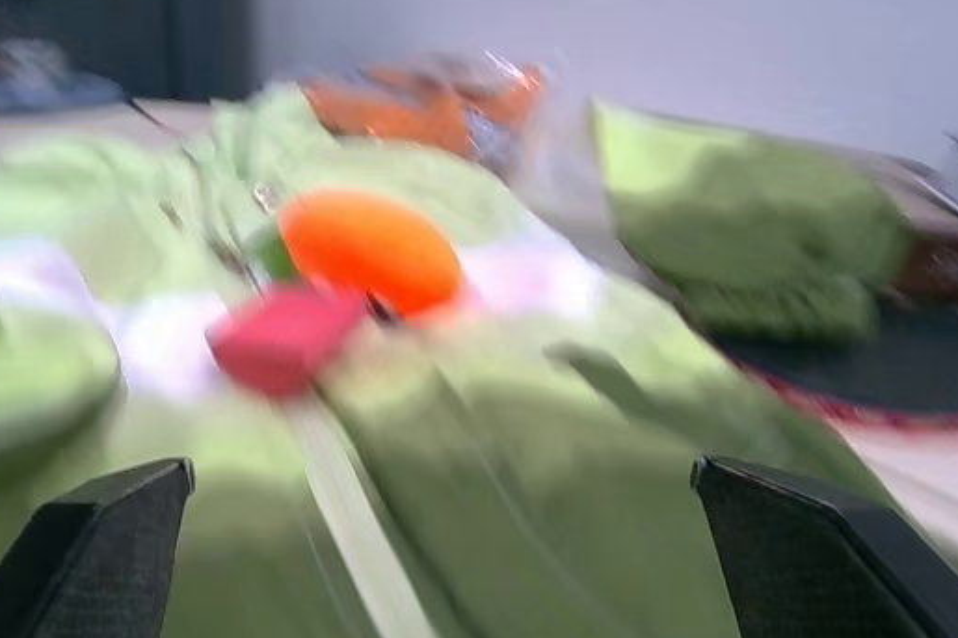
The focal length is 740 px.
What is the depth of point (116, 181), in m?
0.437
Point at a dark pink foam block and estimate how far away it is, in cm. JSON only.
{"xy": [272, 345], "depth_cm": 27.8}
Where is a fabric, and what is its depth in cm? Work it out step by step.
Pixel: (776, 240)
Edge pixels: (612, 209), (903, 264)
Apparent size = √((903 − 612)² + (264 − 209)²) = 296 px
Actual size ≈ 14.6 cm
Depth = focal length × actual size ÷ apparent size = 740 × 14.6 ÷ 296 = 36.5 cm
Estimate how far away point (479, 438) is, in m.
0.251
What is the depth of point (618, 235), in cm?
39.0
